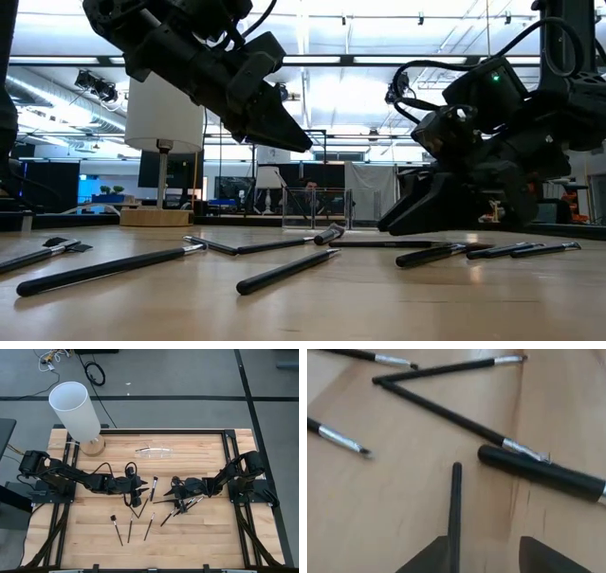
> If the gripper moves 0.86 in in the direction it points, is it still short of the thin makeup brush at pixel (455,507), or not? (Y/N)
Y
> Is the thin makeup brush at pixel (455,507) sitting left or right of the fingertips?
left
